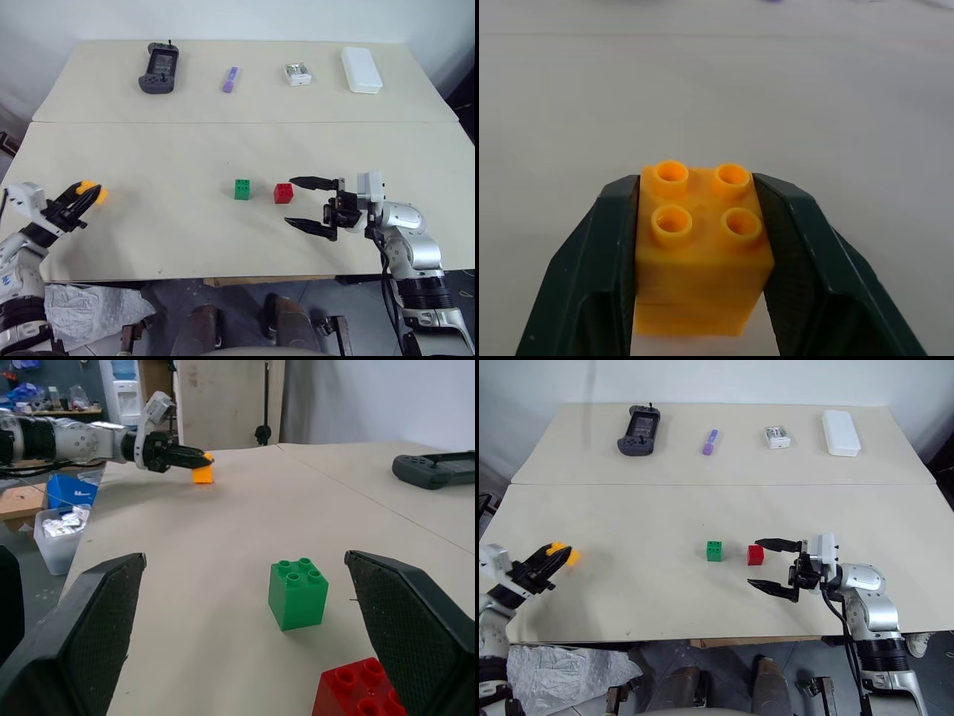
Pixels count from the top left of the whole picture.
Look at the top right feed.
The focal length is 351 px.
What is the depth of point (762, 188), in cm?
8.8
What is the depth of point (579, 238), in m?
0.068
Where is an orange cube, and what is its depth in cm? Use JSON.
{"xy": [699, 247], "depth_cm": 7.7}
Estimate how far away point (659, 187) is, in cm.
8.7
